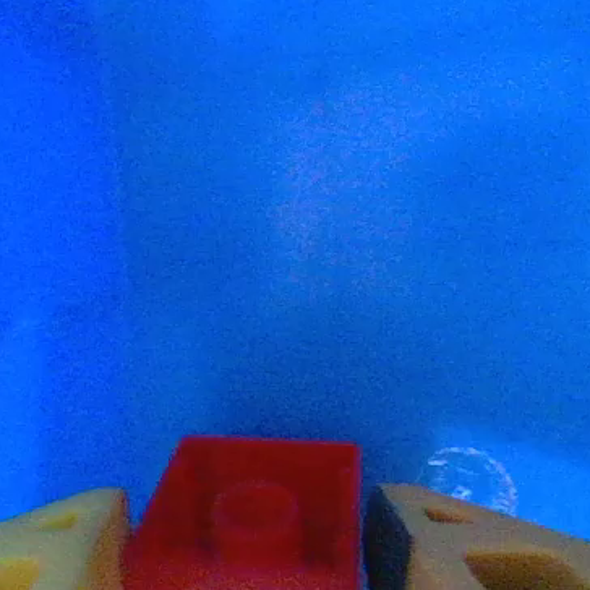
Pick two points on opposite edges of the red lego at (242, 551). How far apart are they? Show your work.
Actual size ≈ 3.1 cm
Edge pixels: (125, 551), (359, 551)
Size in pixels = 359 - 125 = 234 px
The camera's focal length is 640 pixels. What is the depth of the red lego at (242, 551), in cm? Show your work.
Depth = focal length · actual size / size in pixels = 640 · 3.1 / 234 = 8.5 cm
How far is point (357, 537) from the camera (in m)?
0.086
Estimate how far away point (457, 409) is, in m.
0.107
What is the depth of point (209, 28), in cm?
11.3
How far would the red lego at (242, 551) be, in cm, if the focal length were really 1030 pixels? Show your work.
Depth = focal length · actual size / size in pixels = 1030 · 3.1 / 234 = 13.6 cm
